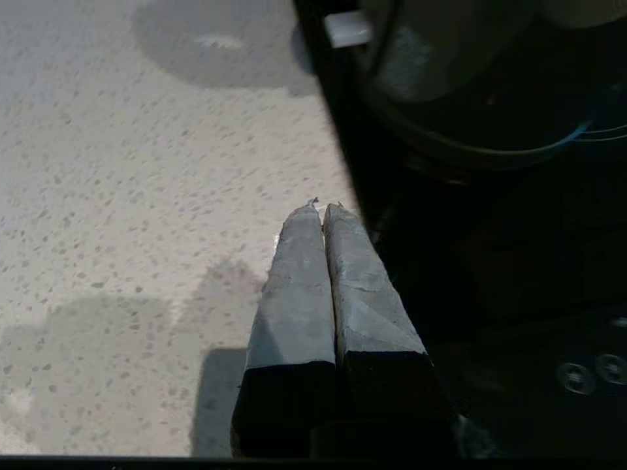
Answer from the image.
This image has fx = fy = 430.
Checking the point at 108,389 against the point at 38,180, the farther from the camera turns out to be the point at 38,180.
The point at 603,343 appears at a camera distance of 216mm.
Along the camera's viewing axis, the point at 534,376 is 203mm out.
Relative to the camera, the point at 81,214 sits at a depth of 207mm.
The point at 486,273 appears at a camera distance of 225mm.
The point at 572,331 sits 217mm from the camera.
